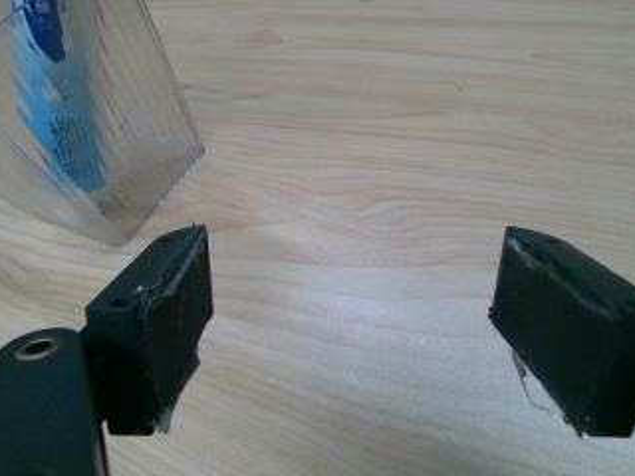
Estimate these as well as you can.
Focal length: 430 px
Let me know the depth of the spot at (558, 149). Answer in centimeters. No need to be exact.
21 cm
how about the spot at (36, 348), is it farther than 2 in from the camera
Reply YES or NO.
YES
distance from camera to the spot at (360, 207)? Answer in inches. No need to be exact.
8 in
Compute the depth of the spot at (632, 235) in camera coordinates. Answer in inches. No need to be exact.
7 in
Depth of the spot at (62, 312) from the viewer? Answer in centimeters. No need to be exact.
20 cm
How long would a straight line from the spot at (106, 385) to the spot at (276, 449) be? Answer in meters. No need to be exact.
0.10 m
